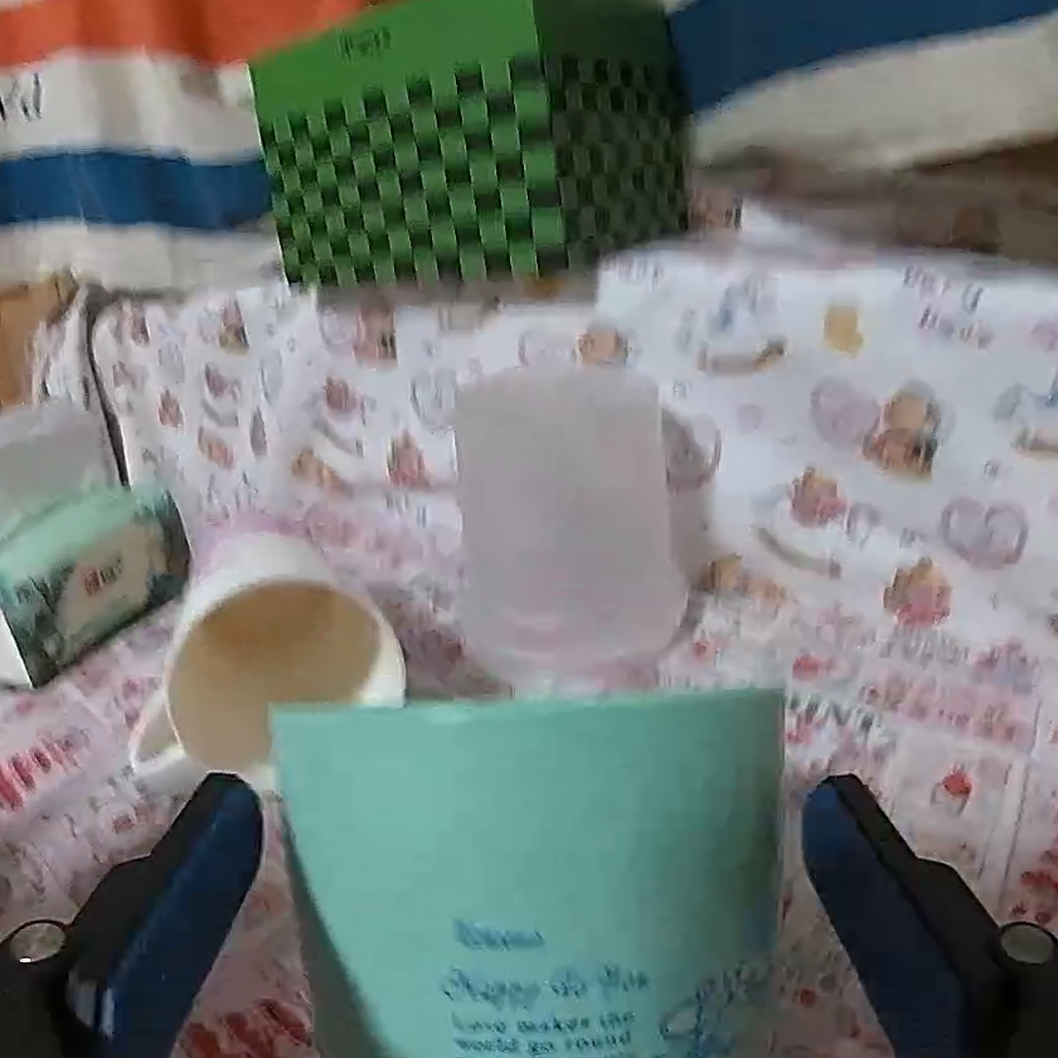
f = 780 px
With image rows numbered from the top starting at zero, is the row number of the frosted plastic cup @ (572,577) larger than that of the teal mug? -> no
Were both items moved onto the same ray from the camera without changing their distances, which would be the occluded one, the teal mug or the frosted plastic cup? -> the frosted plastic cup
Was the camera aimed too far left to have the tissue box @ (96,559) centred? -> no
If the teal mug and the frosted plastic cup swapped places, would the teal mug look bigger to the camera afterward? -> no
If a grasp were aimed at the exact centre of this view, on which side of the gripper would the tissue box @ (96,559) be, right or left? -> left
